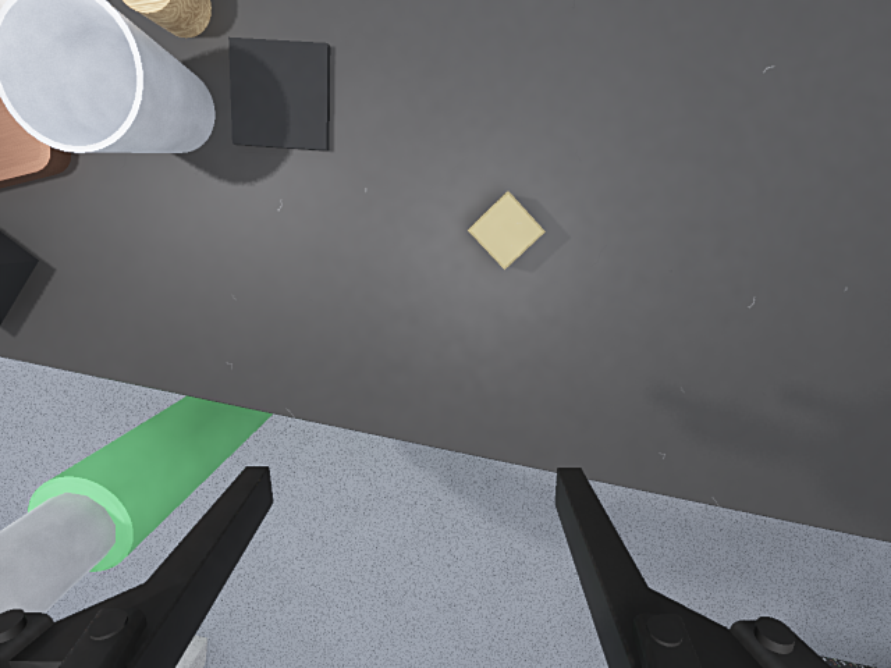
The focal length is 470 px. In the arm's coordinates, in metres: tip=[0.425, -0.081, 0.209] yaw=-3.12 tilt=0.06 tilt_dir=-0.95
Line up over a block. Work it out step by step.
Block: at (506, 230)
Spot straight below the gripper: (452, 306)
Offset right in the image ≈ 0.036 m
Offset up in the image ≈ 0.055 m
Image right, in the arm's axes = (cos(yaw), sin(yaw)) = (cos(-3.12), sin(-3.12)) = (-1.000, -0.022)
Image up, in the arm's axes = (-sin(yaw), cos(yaw)) = (0.022, -1.000)
Move = offset right · image right + offset up · image up = 0.036 · (-1.000, -0.022) + 0.055 · (0.022, -1.000) = (-0.035, -0.056) m
Goal = tip + move = (0.425, -0.081) + (-0.035, -0.056) = (0.390, -0.137) m
Length of the move = √((-0.035)² + (-0.056)²) = 0.066 m
Lined up already (within 0.02 m)? 0.066 ≥ 0.02, so no
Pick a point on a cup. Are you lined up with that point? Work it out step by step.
Cup: at (93, 81)
Spot straight below the gripper: (452, 306)
Offset right in the image ≈ -0.220 m
Offset up in the image ≈ 0.147 m
Image right, in the arm's axes = (cos(yaw), sin(yaw)) = (cos(-3.12), sin(-3.12)) = (-1.000, -0.022)
Image up, in the arm's axes = (-sin(yaw), cos(yaw)) = (0.022, -1.000)
Move = offset right · image right + offset up · image up = -0.220 · (-1.000, -0.022) + 0.147 · (0.022, -1.000) = (0.223, -0.142) m
Goal = tip + move = (0.425, -0.081) + (0.223, -0.142) = (0.648, -0.223) m
Length of the move = √(0.223² + (-0.142)²) = 0.264 m
Lined up (within 0.02 m)? 0.264 ≥ 0.02, so no
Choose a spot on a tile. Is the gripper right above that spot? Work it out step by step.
Tile: at (280, 93)
Spot straight below the gripper: (452, 306)
Offset right in the image ≈ -0.114 m
Offset up in the image ≈ 0.145 m
Image right, in the arm's axes = (cos(yaw), sin(yaw)) = (cos(-3.12), sin(-3.12)) = (-1.000, -0.022)
Image up, in the arm's axes = (-sin(yaw), cos(yaw)) = (0.022, -1.000)
Move = offset right · image right + offset up · image up = -0.114 · (-1.000, -0.022) + 0.145 · (0.022, -1.000) = (0.117, -0.142) m
Goal = tip + move = (0.425, -0.081) + (0.117, -0.142) = (0.542, -0.223) m
Length of the move = √(0.117² + (-0.142)²) = 0.184 m
Lined up (within 0.02 m)? 0.184 ≥ 0.02, so no
